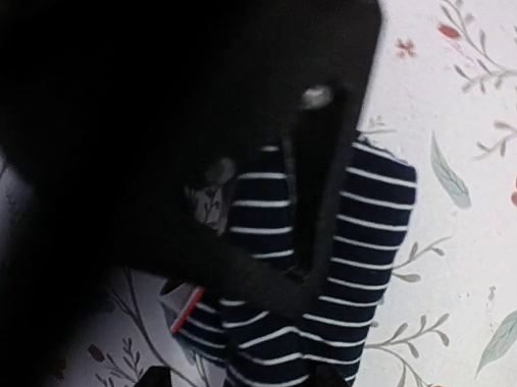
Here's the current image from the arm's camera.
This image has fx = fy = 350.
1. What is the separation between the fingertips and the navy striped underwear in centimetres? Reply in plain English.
roughly 1.9cm
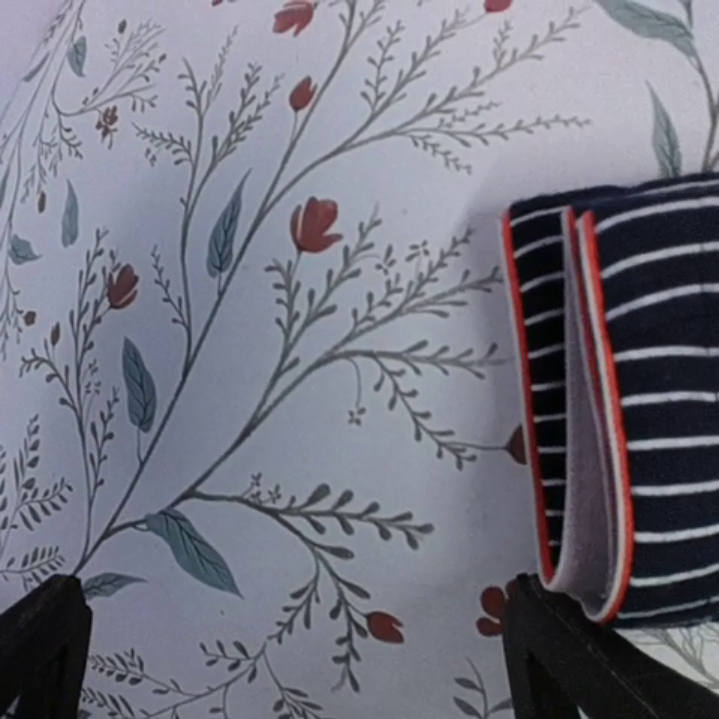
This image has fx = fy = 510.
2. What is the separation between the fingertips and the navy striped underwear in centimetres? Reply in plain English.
roughly 8.6cm
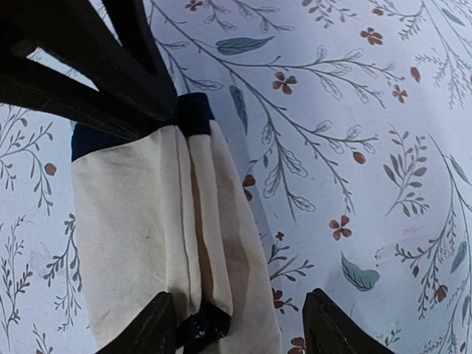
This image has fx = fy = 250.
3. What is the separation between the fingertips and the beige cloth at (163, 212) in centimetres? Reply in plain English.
roughly 4.9cm
